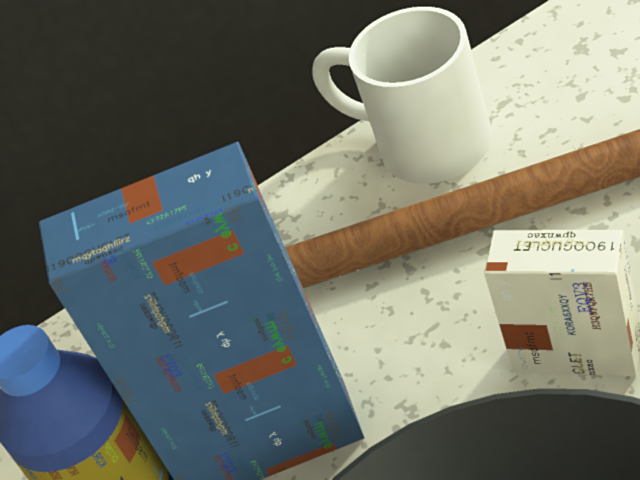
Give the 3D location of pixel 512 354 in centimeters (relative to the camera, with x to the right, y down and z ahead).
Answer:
(9.5, 5.6, 68.6)

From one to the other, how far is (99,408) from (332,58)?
0.886 ft

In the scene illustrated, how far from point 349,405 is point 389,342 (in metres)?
0.07

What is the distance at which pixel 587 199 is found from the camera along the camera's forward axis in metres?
0.76

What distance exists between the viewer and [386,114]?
0.77m

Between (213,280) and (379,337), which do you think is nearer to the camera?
(213,280)

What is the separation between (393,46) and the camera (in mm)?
809

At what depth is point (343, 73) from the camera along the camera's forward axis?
1196 mm

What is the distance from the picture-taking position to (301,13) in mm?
1139

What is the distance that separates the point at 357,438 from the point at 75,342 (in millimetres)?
194

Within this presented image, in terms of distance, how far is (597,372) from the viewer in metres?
0.68

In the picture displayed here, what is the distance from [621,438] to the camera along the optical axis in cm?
62.0

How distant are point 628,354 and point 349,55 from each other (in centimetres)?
23.6

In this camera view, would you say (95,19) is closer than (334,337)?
No

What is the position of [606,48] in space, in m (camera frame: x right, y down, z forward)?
(0.173, -0.115, 0.841)

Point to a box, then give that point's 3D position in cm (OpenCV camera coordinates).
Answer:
(202, 321), at (-5.1, 3.6, 61.2)

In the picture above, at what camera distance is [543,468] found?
2.099 ft

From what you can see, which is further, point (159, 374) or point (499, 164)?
point (499, 164)
